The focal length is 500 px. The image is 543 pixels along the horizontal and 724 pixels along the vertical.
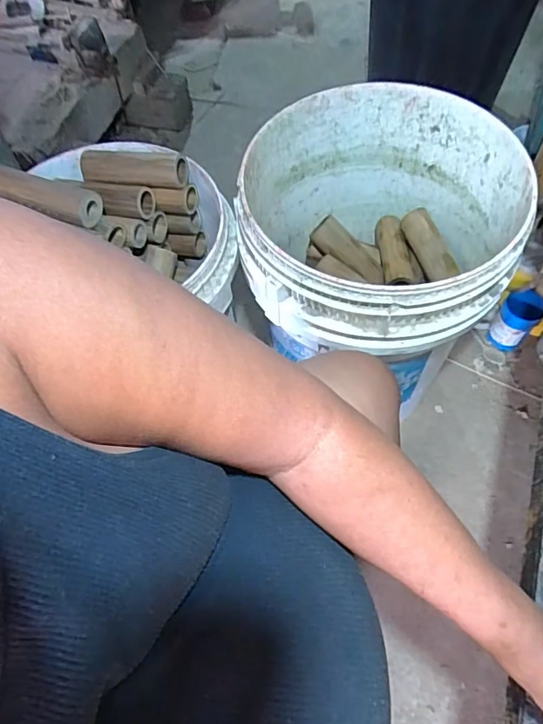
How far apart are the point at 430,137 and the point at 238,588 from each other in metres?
0.81

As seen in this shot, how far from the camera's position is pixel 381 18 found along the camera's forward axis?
1.24m

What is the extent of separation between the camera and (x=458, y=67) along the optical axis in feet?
4.49

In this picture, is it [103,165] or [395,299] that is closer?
[395,299]

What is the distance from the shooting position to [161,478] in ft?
0.87

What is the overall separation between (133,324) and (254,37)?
2.01 meters

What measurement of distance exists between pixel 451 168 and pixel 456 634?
83.5cm

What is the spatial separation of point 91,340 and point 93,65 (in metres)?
1.38

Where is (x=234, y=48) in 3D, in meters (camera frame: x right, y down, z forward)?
(-0.137, -1.168, 1.897)

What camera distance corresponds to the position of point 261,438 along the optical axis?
1.059 feet

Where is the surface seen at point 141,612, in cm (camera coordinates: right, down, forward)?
(-6.5, 12.5, 24.7)

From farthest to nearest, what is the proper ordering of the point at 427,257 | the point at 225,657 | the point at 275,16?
the point at 275,16, the point at 427,257, the point at 225,657

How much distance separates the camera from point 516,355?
1.21 meters

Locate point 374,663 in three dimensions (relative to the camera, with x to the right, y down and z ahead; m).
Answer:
(0.072, 0.211, 0.346)

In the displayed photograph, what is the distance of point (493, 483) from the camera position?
3.491 feet

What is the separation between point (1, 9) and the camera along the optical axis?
64.76 inches

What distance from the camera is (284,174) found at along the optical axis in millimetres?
886

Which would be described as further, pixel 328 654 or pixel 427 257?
pixel 427 257

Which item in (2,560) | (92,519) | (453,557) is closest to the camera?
(2,560)

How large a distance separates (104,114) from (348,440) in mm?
1466

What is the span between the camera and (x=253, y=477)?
39.0cm

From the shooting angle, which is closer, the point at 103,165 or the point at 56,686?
the point at 56,686

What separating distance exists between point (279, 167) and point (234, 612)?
2.450 ft
